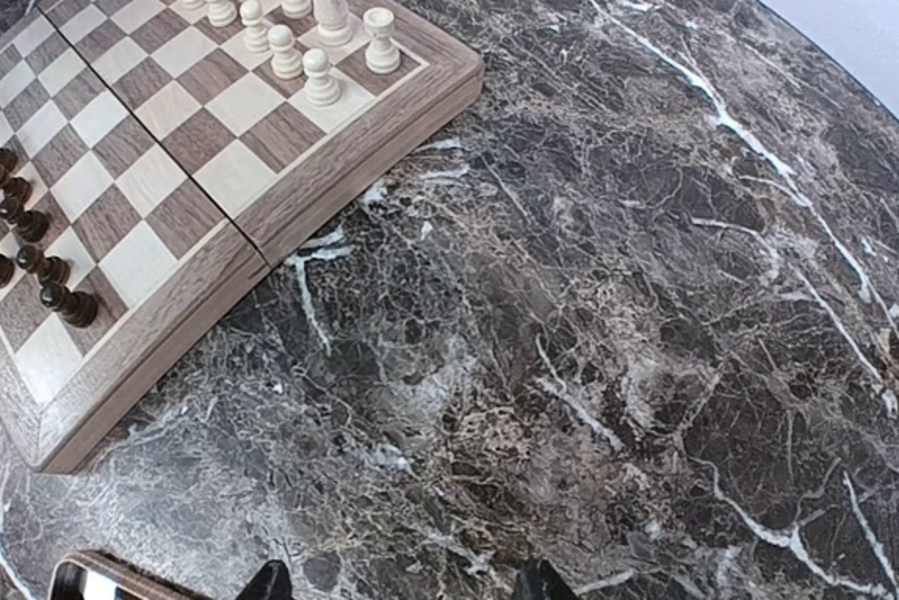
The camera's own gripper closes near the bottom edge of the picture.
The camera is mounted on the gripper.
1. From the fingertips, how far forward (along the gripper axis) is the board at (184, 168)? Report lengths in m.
The board at (184, 168) is 0.173 m ahead.
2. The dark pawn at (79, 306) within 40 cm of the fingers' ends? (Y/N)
Y
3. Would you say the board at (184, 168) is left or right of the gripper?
I'm going with left.
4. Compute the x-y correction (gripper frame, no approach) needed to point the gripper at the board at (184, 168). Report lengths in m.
You'd move 0.103 m to the left and 0.050 m up.
